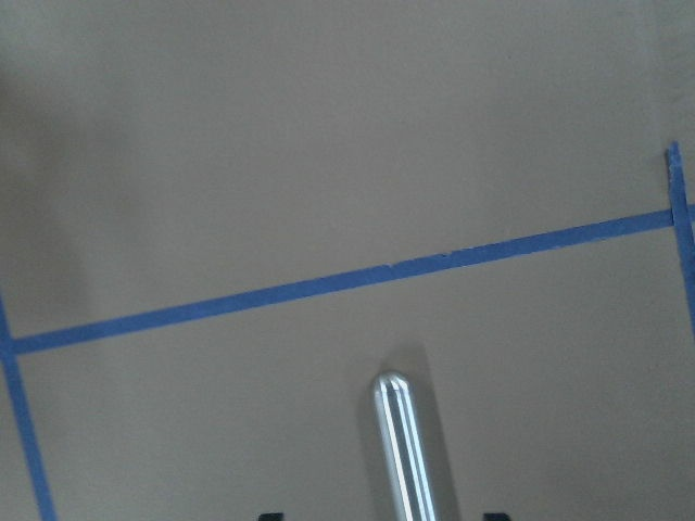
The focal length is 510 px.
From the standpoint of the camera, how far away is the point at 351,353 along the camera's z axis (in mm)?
292

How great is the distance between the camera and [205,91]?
28.9cm

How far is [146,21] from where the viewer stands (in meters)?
0.288

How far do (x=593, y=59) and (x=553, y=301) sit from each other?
138 millimetres

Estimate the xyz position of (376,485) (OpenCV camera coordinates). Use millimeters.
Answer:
(16, 129, 293)

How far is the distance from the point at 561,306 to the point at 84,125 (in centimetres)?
29.4

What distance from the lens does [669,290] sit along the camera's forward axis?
0.286 meters

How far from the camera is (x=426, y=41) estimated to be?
28.4 cm

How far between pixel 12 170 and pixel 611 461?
1.269 ft

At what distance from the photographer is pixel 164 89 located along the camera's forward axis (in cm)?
28.9

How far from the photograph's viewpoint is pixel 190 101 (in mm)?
289

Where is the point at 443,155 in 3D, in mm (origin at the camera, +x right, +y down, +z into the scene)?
(54, -61, 286)

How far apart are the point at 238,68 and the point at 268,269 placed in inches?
4.56

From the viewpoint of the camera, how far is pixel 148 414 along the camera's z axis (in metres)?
0.297

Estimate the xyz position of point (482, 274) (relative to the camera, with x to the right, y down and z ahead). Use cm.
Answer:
(7.7, 0.6, 28.8)

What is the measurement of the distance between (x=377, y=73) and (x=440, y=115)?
43mm

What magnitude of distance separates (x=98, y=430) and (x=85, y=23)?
0.778 ft

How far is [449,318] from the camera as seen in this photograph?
29.0cm
